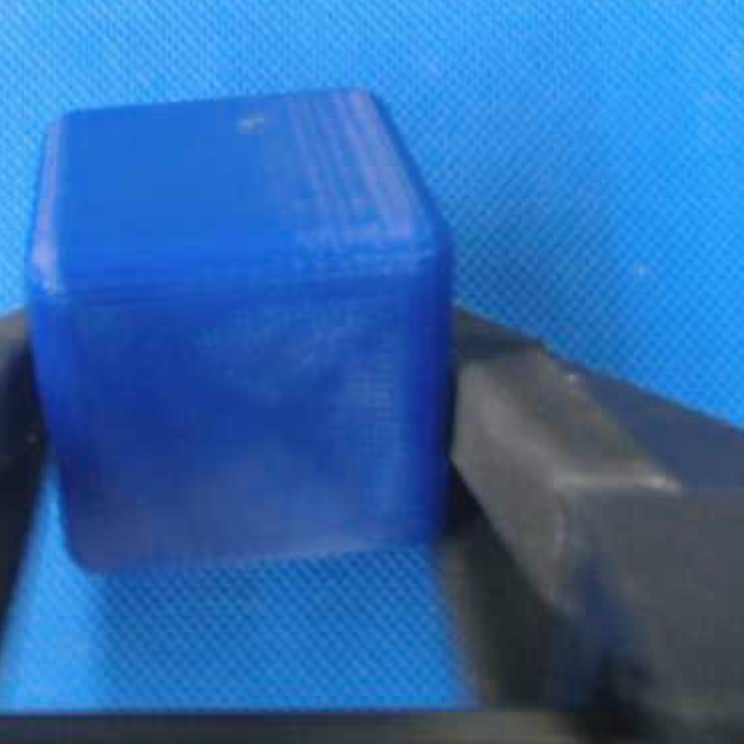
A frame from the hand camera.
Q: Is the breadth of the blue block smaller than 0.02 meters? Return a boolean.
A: false
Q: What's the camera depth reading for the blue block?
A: 0.113 meters
